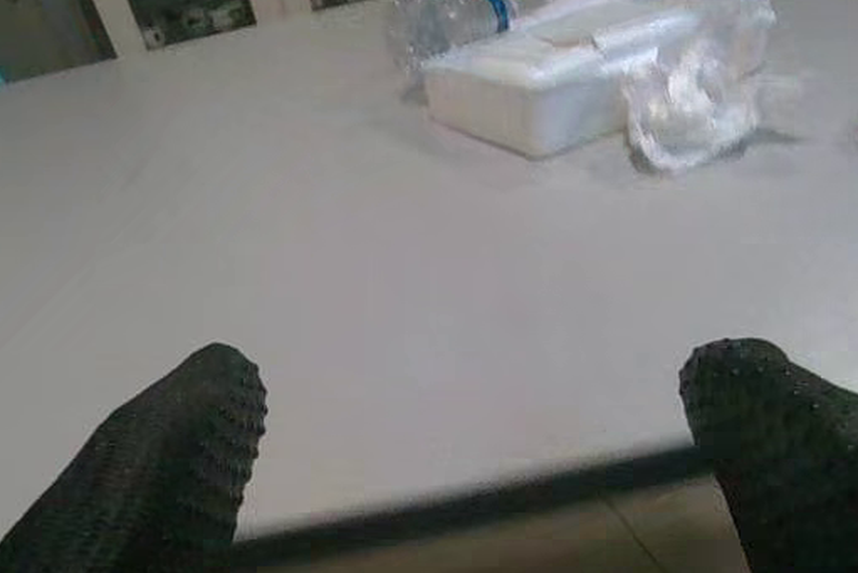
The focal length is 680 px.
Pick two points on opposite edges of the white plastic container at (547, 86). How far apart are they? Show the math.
Actual span ≈ 13.1 cm
Endpoints: (443, 122), (686, 39)
Span in pixels = √((686 − 443)² + (122 − 39)²) = 257 px
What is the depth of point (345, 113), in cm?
43.1
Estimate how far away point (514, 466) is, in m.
0.179
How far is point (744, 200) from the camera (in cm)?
26.4
